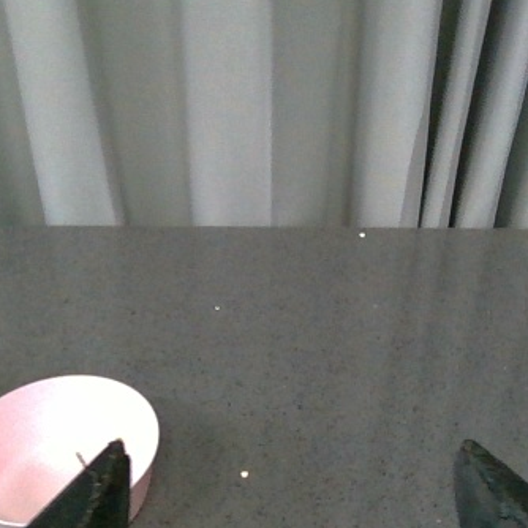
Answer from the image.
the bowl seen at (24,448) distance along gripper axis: 23.8 cm
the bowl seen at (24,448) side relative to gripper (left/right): left
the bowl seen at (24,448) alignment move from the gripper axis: left: 15.1 cm; down: 21.2 cm
